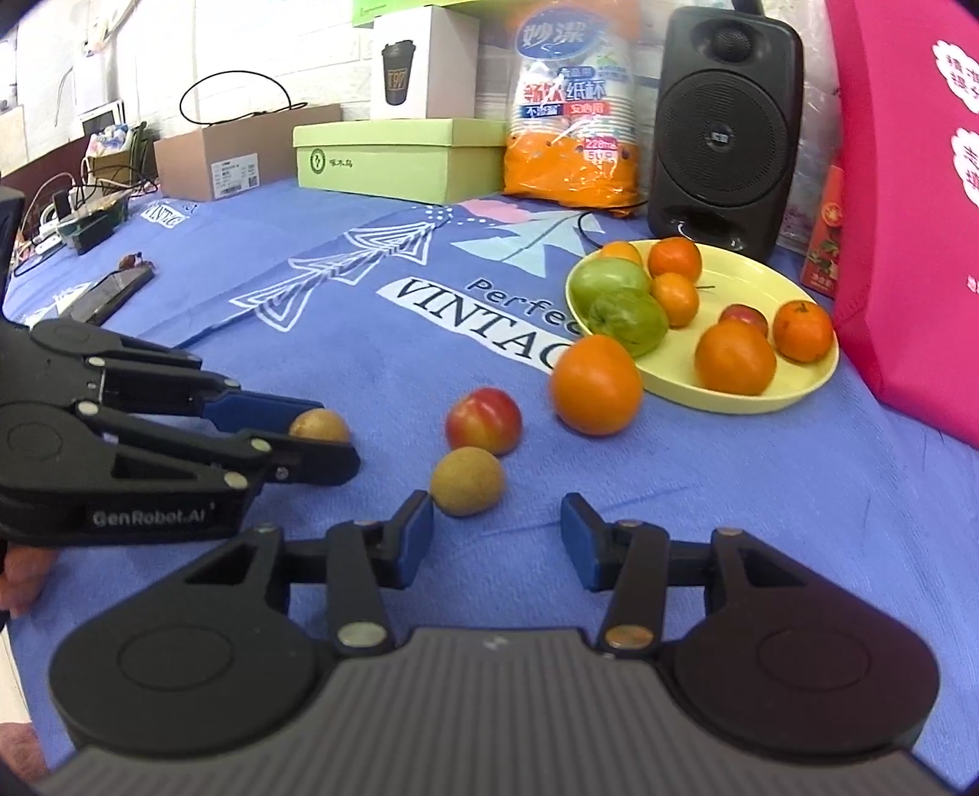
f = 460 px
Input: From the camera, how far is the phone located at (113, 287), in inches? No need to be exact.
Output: Maybe 12 in.
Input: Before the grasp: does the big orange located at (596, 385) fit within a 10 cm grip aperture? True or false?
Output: True.
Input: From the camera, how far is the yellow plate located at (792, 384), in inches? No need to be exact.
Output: Close to 9 in.
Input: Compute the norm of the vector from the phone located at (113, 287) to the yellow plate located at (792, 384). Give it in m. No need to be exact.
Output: About 0.54 m apart.
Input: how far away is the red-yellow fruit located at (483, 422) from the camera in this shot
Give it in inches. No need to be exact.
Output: It's about 7 in away.
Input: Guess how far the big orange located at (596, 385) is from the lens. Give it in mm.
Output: 187 mm.
